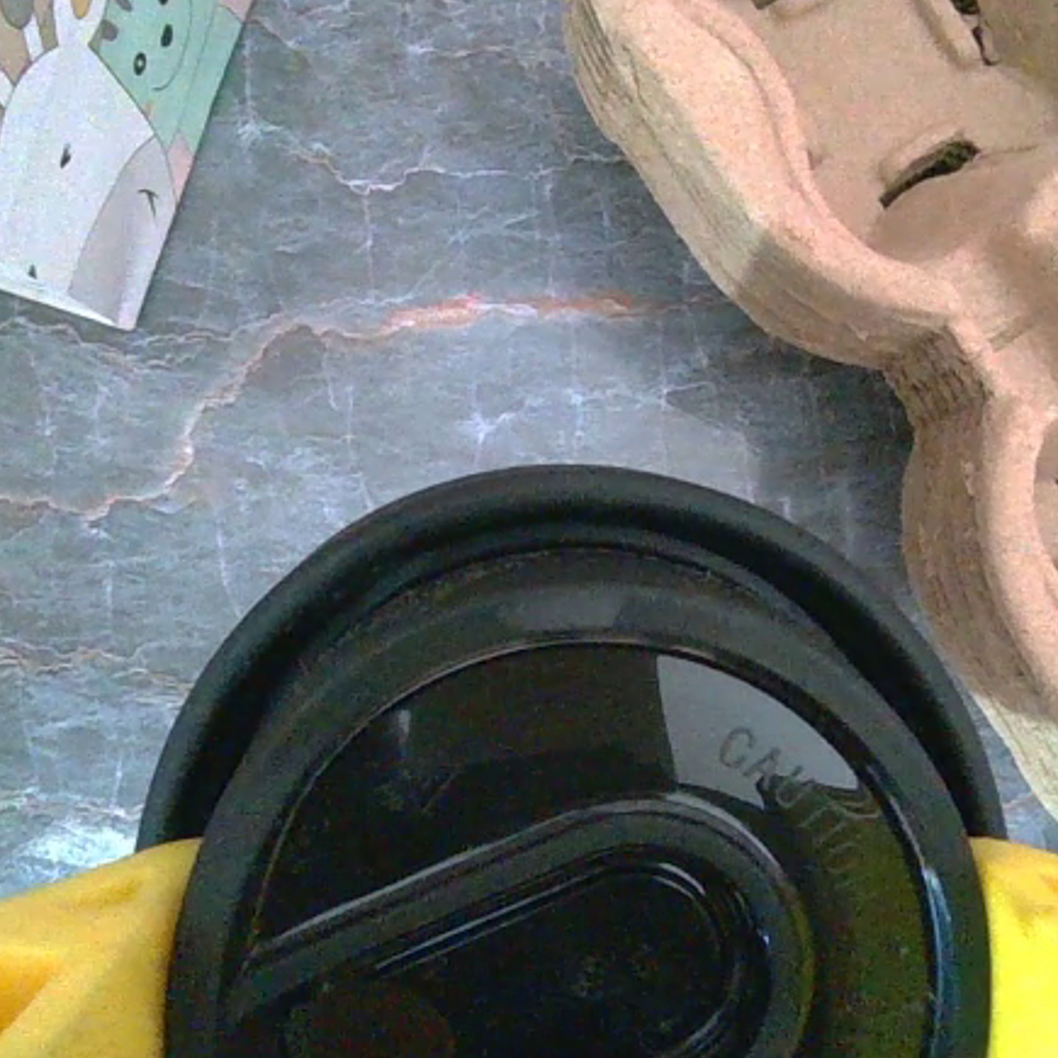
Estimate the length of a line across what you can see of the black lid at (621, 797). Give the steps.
Actual size ≈ 7.1 cm
Endpoints: (154, 797), (949, 797)
Apparent size = 949 − 154 = 795 px
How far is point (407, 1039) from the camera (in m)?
0.076
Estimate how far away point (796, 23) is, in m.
0.169
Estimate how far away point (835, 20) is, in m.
0.170
